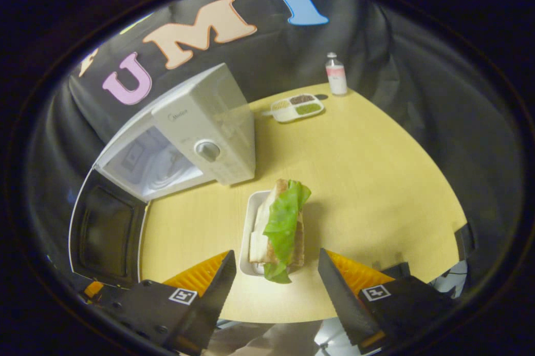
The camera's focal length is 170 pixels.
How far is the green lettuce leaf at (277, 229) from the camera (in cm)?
15.9
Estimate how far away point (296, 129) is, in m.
0.411
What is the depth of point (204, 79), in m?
0.195
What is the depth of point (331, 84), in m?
0.424
